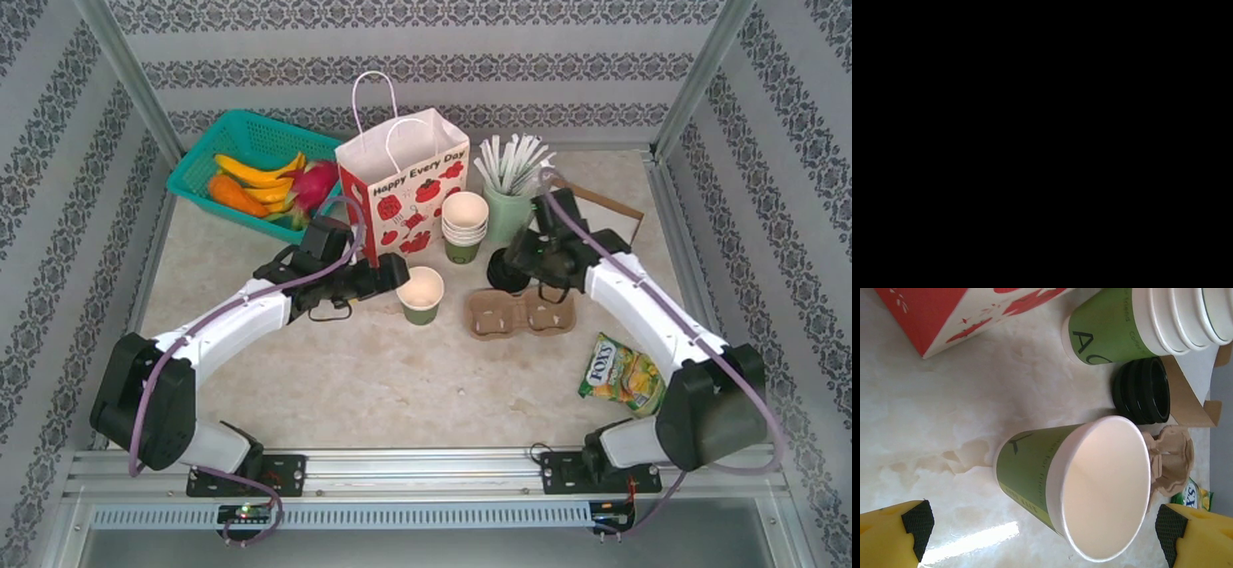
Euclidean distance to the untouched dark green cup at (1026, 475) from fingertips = 6 cm
